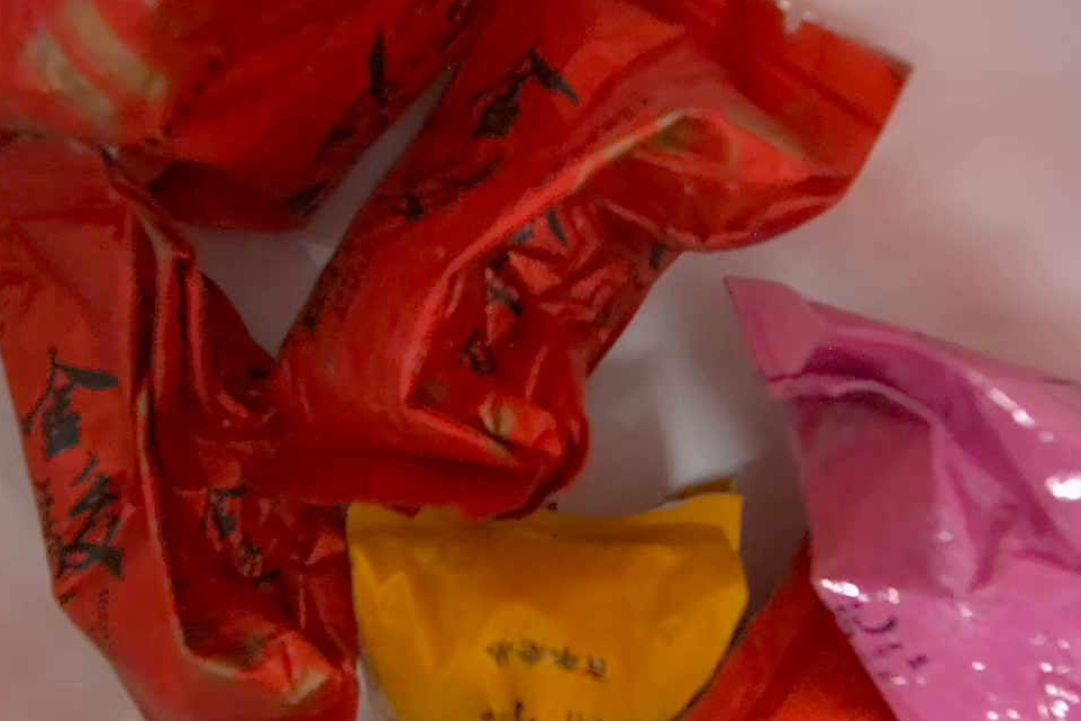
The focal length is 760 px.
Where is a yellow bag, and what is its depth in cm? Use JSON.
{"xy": [547, 630], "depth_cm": 9.0}
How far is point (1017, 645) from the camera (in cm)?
10.1
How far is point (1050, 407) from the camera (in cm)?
10.1
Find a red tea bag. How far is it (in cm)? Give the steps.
Location: (194, 569)
Edges: (39, 514), (271, 417)
Size in pixels = sqrt((271 - 39)^2 + (514 - 417)^2) = 251 px
Physical size ≈ 3.4 cm
Depth = focal length * physical size / size in pixels = 760 * 3.4 / 251 = 10.3 cm
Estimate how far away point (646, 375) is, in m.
0.125
